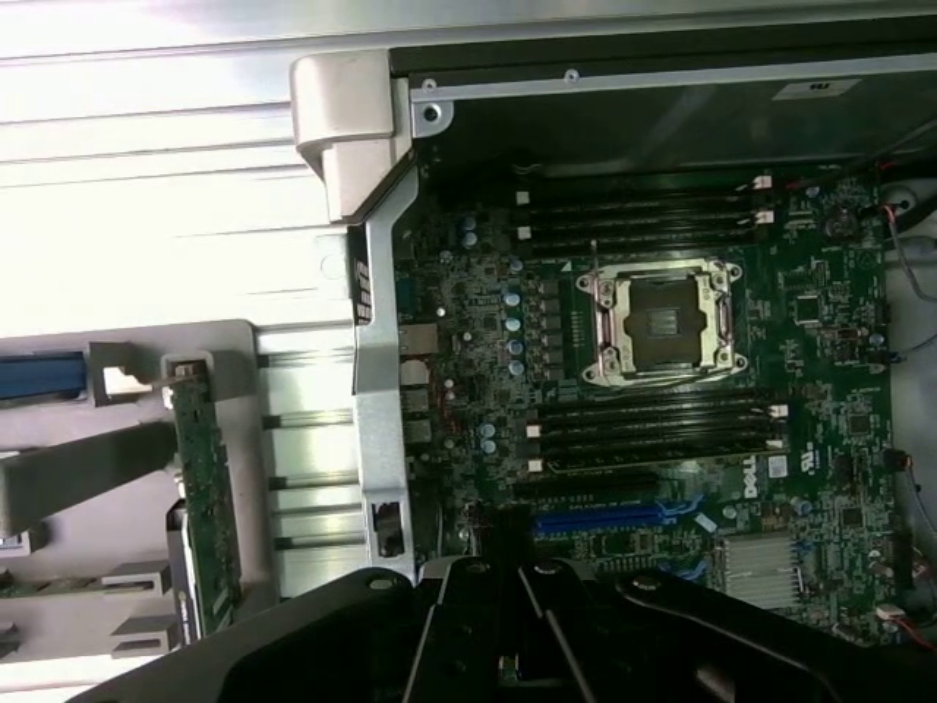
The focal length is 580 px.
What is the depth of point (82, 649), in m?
0.367
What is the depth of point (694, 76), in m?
0.203
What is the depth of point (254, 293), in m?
0.368
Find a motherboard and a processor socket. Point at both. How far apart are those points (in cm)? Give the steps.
Motherboard: pixel (646, 358), depth ≈ 35.1 cm
Processor socket: pixel (662, 311), depth ≈ 35.0 cm
Offset across the image ≈ 3.0 cm
Depth offset = 35.1 - 35.0 = 0.1 cm
Total distance = sqrt(offset across the image^2 + depth offset^2) = sqrt(3.0^2 + 0.1^2) = 3.0 cm
